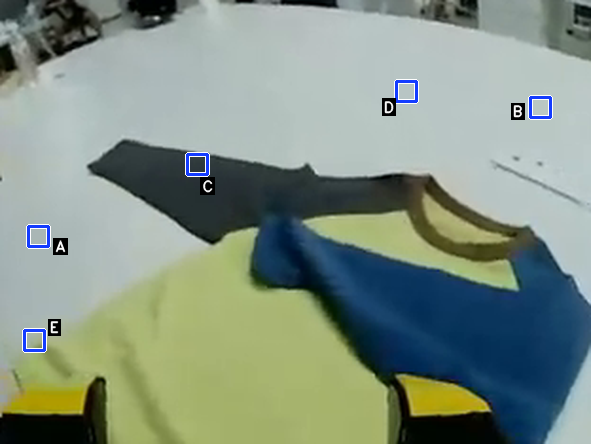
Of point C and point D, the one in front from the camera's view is point C.
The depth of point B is 54.9 cm.
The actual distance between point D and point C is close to 35.9 cm.
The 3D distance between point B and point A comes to 76.4 cm.
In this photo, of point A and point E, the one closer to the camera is point E.
